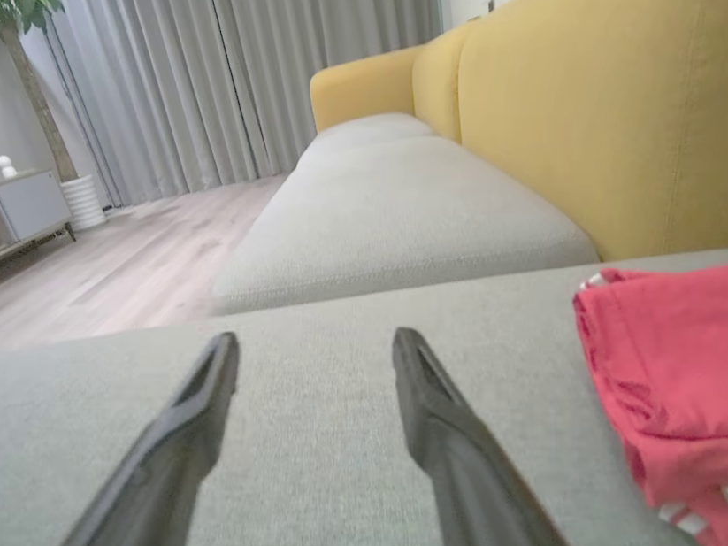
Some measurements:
Pixel 8,297 nearer to the lens than pixel 23,78?
yes
Quick sanity check: pixel 141,18 more than 600 centimeters out from the camera?
no
Calculate the distance from pixel 8,297 to pixel 141,18. Round it.
242 centimeters
Depth to pixel 710,259, please. Round it.
43 centimeters
How much distance separates the camera from pixel 226,175? Round it.
367 centimeters
Given pixel 46,130 and pixel 419,216, return the one farther from the camera.
pixel 46,130
Taking depth into account, what's the distance between pixel 710,259 and pixel 23,78? Round it.
358 centimeters
